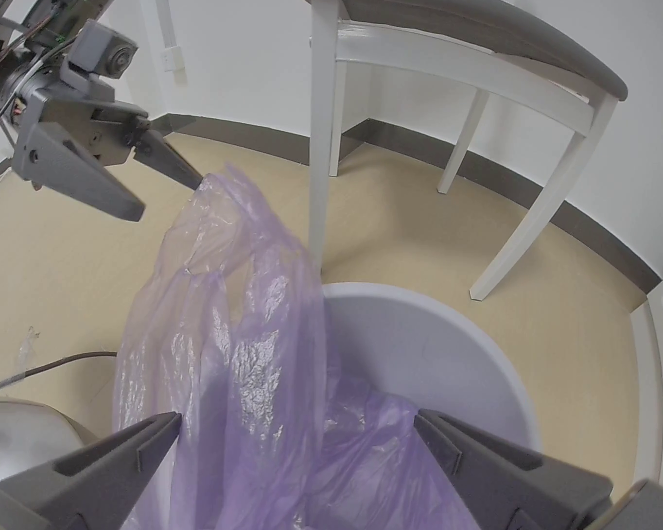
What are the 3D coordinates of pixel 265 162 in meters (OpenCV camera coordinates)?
(-0.202, -0.331, 0.761)

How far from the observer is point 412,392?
0.734ft

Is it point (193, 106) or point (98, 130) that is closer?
point (98, 130)

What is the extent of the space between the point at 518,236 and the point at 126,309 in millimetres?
718

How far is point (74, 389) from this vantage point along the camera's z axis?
0.886 feet

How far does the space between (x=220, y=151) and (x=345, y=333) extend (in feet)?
2.83

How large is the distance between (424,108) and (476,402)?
2.746 feet

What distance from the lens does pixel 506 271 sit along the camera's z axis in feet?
1.35

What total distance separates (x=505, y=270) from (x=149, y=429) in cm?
51.3

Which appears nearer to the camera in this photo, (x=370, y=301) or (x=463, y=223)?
(x=370, y=301)

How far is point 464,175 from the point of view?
0.79 metres

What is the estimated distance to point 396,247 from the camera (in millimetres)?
552

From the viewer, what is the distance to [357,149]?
2.776 ft

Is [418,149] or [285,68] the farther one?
[418,149]

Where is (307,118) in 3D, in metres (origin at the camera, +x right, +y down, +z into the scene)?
(-0.056, -0.409, 0.651)

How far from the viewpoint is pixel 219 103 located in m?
0.75

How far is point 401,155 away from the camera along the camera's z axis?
85.4 cm

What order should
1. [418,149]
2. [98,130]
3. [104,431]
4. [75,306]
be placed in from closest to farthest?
[98,130] < [104,431] < [75,306] < [418,149]

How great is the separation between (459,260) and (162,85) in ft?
4.07

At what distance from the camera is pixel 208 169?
72.6 centimetres

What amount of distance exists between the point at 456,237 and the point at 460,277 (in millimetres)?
128

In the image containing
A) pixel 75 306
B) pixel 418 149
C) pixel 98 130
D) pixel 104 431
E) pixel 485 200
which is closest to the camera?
pixel 98 130

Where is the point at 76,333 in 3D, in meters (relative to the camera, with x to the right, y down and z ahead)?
(-0.512, 0.128, 0.337)
